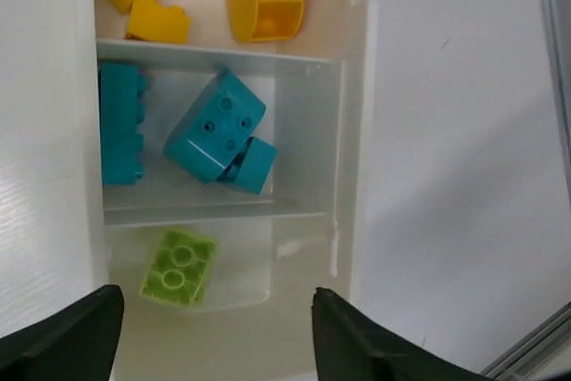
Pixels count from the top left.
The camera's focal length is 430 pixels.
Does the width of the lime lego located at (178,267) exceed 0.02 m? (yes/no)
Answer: Yes.
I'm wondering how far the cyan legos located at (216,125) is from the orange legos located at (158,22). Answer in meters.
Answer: 0.062
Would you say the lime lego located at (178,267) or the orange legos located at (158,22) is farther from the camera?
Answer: lime lego
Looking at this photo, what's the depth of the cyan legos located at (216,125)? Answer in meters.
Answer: 0.238
